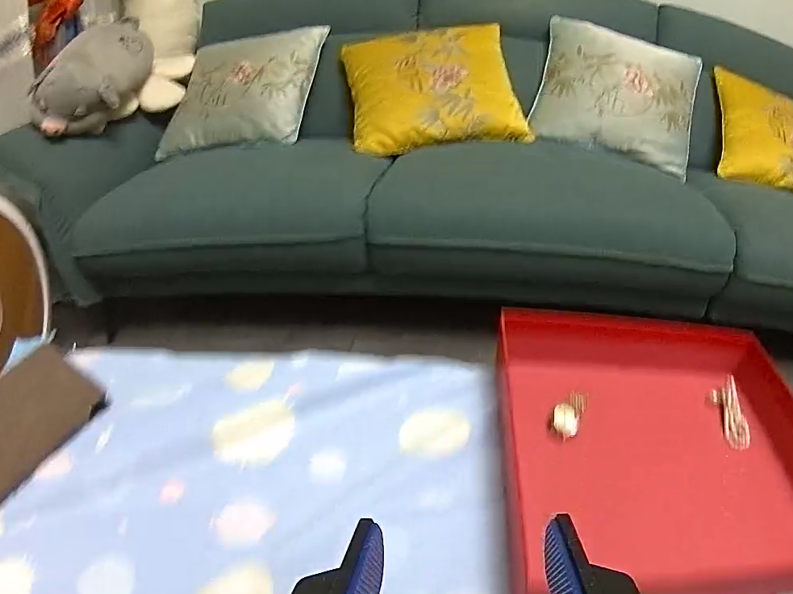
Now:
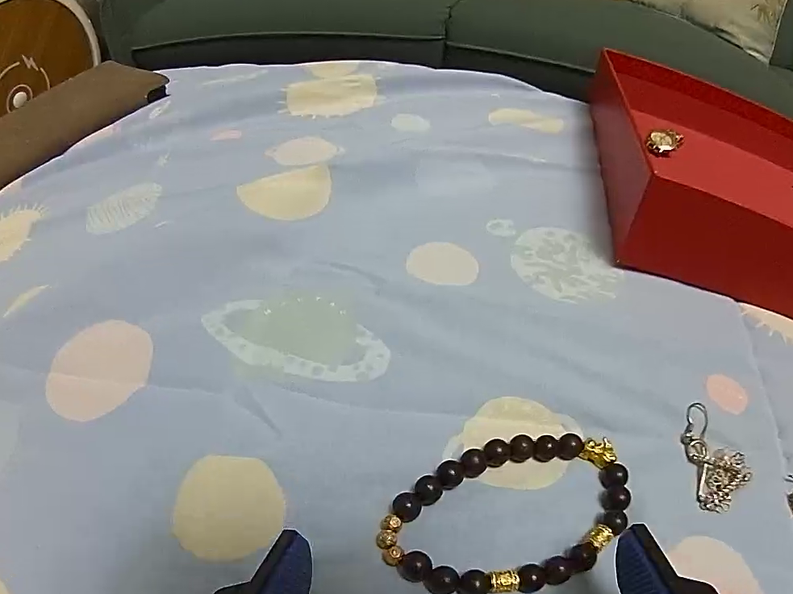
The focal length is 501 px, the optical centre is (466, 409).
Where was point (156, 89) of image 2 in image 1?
[96, 403]
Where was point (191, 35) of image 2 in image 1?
[126, 244]
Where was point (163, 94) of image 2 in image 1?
[104, 407]
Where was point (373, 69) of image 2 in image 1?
[288, 375]
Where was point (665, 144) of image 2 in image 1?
[569, 421]
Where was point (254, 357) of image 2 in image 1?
out of view
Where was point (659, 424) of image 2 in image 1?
out of view
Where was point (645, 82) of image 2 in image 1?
[548, 336]
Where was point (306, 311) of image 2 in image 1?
out of view
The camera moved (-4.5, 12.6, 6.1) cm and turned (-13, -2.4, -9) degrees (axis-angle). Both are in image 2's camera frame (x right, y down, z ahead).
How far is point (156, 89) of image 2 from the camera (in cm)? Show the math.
In image 1: (96, 403)
Lens distortion: too large to triangulate
Estimated depth ≈ 28.3 cm
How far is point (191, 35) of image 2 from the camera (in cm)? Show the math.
In image 1: (126, 244)
Lens distortion: too large to triangulate
Estimated depth ≈ 67.1 cm
